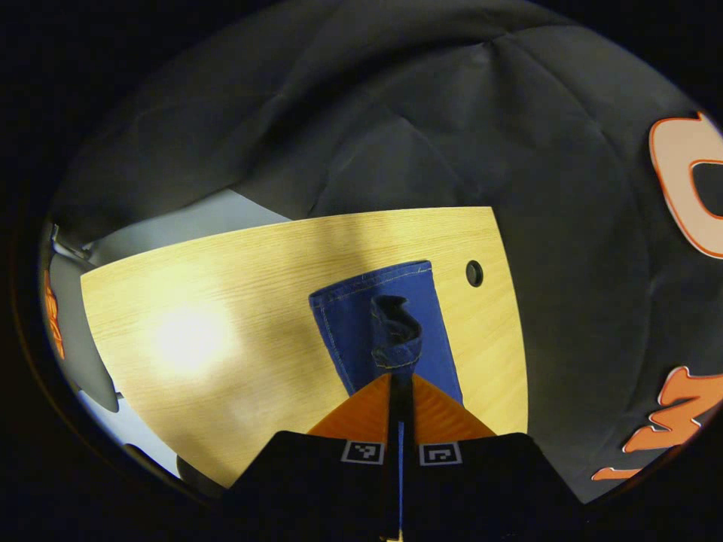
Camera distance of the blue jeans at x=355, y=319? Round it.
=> 13 in.
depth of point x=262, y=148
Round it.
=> 25 in.
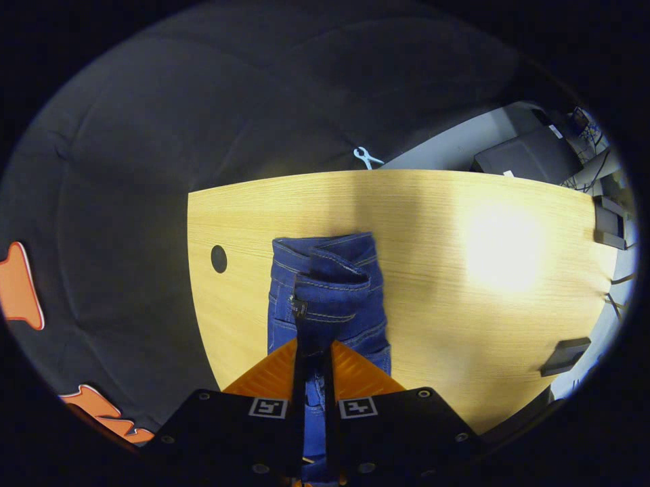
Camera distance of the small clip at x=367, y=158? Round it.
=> 31 in.
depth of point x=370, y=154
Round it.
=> 31 in.
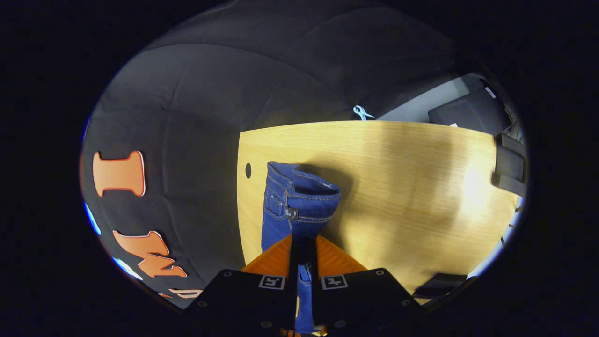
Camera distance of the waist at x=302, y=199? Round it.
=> 5 in.
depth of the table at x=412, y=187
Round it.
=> 5 in.
